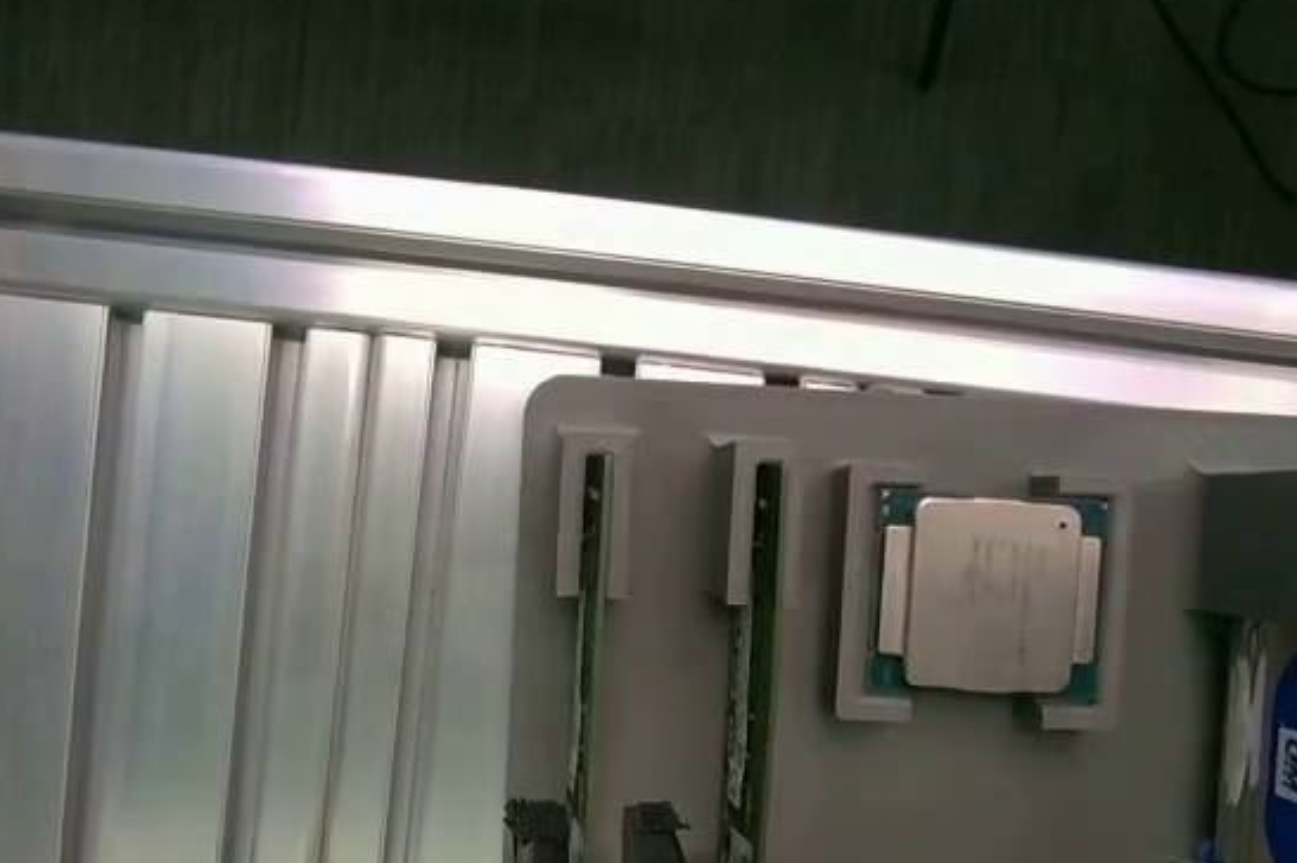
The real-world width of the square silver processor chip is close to 37 millimetres.
